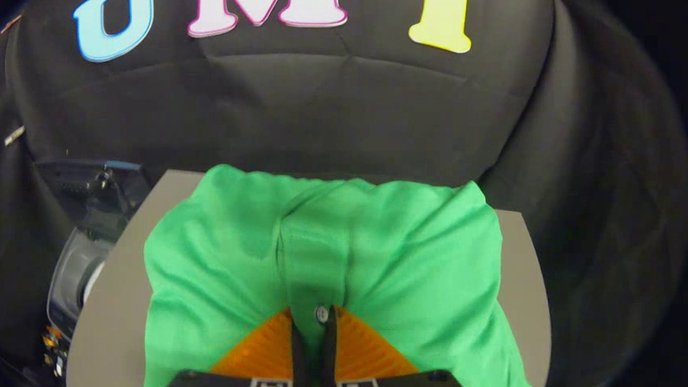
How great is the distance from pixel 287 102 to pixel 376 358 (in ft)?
2.101

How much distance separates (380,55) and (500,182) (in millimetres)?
525

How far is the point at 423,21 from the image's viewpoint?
17.87 inches

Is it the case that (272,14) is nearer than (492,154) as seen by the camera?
Yes

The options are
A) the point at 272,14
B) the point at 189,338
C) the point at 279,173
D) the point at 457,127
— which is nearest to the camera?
the point at 189,338

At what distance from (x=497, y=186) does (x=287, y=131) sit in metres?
0.637

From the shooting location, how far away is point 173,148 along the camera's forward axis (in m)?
0.668

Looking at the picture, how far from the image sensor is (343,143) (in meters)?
0.703

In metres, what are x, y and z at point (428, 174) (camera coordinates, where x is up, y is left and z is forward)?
(0.070, -0.266, 0.791)

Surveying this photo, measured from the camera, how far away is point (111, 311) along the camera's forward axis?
0.120m

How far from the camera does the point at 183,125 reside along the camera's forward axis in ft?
2.028

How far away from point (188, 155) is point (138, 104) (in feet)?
0.827

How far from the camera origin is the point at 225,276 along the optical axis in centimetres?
13.6

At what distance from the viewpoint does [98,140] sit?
58.9 centimetres

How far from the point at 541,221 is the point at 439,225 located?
2.151 ft

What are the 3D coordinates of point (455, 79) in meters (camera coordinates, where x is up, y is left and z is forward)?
(0.329, -0.287, 0.563)

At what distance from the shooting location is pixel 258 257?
0.149 meters

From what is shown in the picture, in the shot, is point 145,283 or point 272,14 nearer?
point 145,283

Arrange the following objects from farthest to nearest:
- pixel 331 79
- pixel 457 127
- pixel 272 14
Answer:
pixel 457 127 > pixel 331 79 > pixel 272 14

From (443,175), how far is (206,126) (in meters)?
0.724

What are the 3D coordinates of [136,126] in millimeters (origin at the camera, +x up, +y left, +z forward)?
(247, 621, 590)

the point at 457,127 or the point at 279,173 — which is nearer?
the point at 457,127

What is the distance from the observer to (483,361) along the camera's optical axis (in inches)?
4.14
